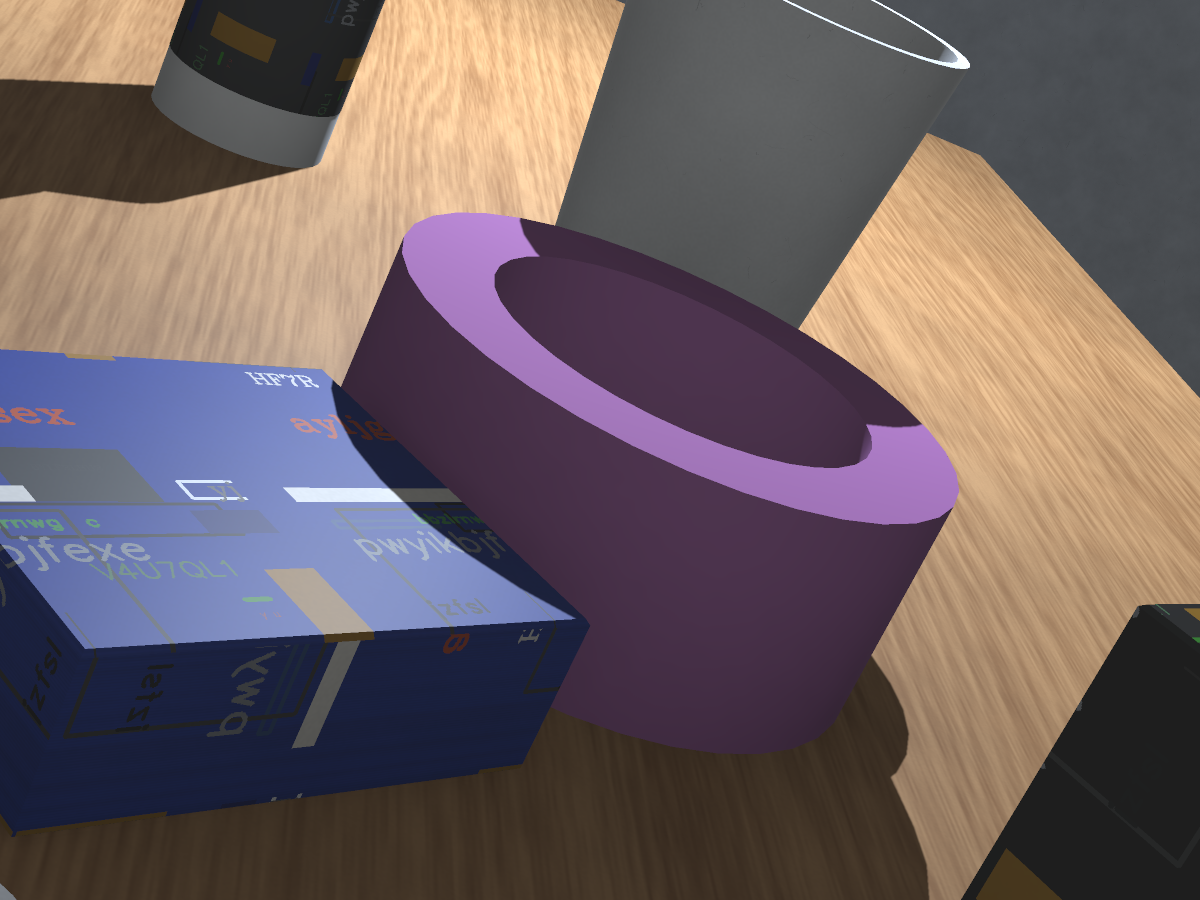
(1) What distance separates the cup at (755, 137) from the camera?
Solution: Close to 43.2cm.
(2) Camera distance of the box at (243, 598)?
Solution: 27.1cm, roughly.
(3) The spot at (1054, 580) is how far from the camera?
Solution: 50.7cm.
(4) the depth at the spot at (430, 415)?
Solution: Depth: 34.1cm.
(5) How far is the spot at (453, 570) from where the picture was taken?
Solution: That's 30.4cm.
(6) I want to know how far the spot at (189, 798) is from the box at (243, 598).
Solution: approx 2.7cm
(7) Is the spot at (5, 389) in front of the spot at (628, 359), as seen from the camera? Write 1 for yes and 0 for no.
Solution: 1
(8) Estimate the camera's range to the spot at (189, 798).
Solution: Roughly 27.1cm.
